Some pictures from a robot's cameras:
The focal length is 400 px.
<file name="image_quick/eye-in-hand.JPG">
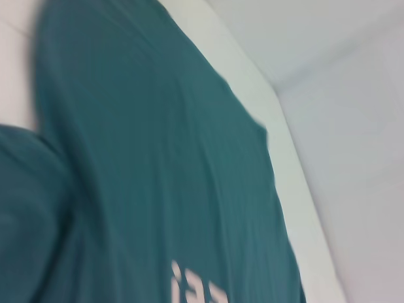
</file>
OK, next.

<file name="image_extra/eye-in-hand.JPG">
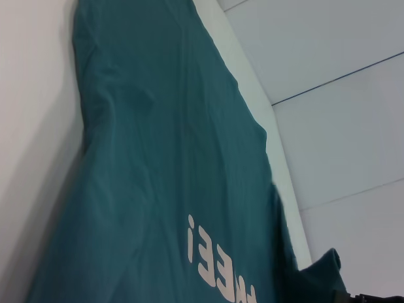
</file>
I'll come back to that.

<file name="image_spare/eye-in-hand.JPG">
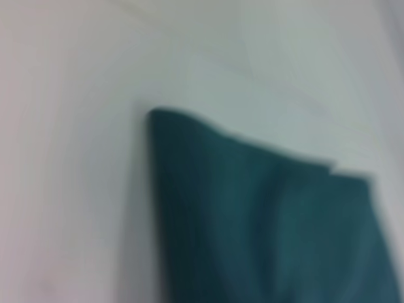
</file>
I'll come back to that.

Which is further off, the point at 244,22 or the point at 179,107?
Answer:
The point at 244,22
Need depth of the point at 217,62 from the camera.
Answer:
Roughly 438 millimetres
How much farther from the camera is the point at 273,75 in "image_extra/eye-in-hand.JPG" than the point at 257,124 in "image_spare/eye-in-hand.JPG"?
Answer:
762 millimetres
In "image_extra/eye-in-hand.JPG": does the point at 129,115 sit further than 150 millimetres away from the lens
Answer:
Yes
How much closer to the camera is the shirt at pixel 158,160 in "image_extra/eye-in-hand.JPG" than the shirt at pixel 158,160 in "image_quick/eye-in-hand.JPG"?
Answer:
81 millimetres
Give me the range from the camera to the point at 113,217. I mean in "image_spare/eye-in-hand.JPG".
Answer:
Roughly 254 millimetres
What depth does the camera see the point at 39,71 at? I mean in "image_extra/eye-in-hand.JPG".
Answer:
Roughly 245 millimetres
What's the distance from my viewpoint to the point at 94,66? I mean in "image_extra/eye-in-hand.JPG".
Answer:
Roughly 287 millimetres
